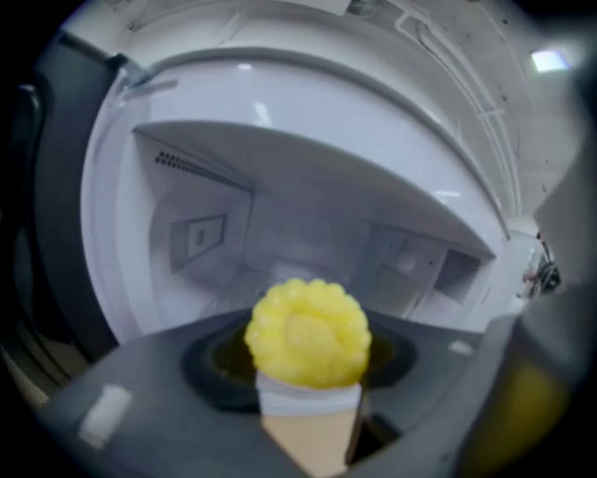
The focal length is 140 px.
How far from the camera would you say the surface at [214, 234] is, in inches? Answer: Its depth is about 7.4 in.
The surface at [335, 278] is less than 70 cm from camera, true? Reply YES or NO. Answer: YES
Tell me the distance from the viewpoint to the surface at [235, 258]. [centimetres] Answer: Depth: 26.7 cm.
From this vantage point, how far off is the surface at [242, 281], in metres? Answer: The camera is 0.241 m from the surface at [242, 281].
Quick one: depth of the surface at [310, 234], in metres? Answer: Roughly 0.311 m.
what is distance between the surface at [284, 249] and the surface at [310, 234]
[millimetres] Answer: approx 66 mm
